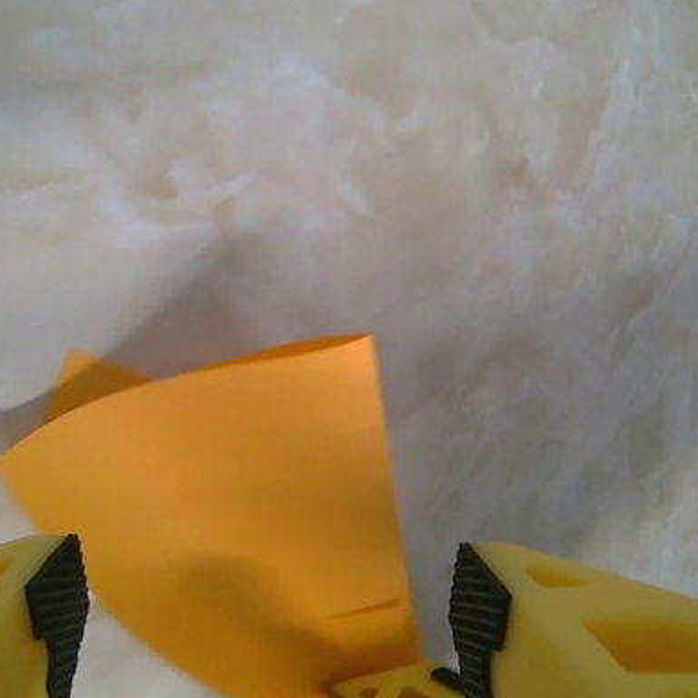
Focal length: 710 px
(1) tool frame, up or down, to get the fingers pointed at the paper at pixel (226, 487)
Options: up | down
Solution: down
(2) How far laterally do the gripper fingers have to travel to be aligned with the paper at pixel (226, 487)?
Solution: 11 mm to the left
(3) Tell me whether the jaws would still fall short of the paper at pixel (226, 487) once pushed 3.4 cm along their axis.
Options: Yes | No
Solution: Yes
